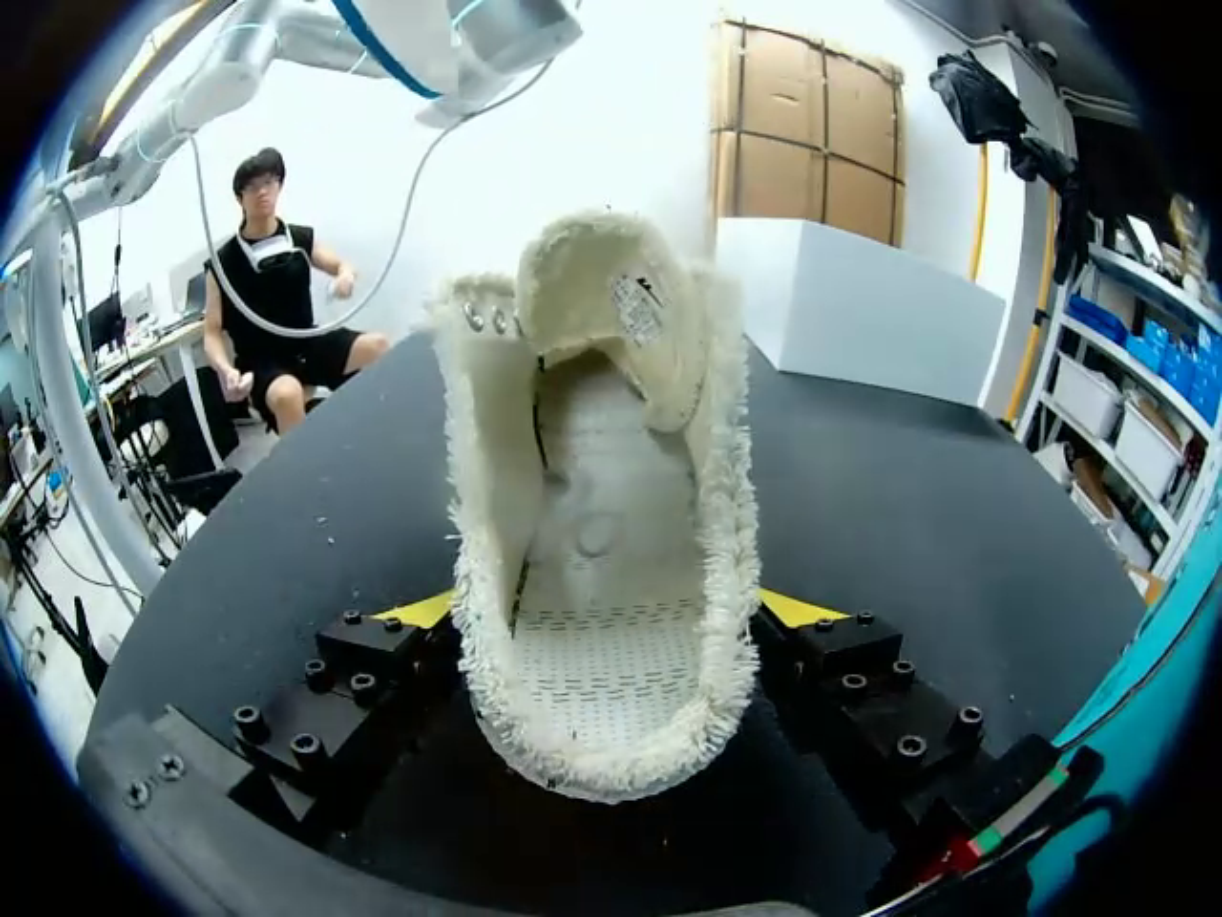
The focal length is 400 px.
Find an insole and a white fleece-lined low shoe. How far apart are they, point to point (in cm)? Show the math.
Insole: at (613, 597), depth ≈ 11.4 cm
White fleece-lined low shoe: at (613, 715), depth ≈ 7.8 cm
Offset in the image plane ≈ 1.7 cm
Depth offset = 11.4 − 7.8 = 3.6 cm
Distance = √(offset in the image plane² + depth offset²) = √(1.7² + 3.6²) = 4.0 cm
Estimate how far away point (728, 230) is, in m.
0.510
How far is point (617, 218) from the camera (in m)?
0.112
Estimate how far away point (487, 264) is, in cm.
141.7
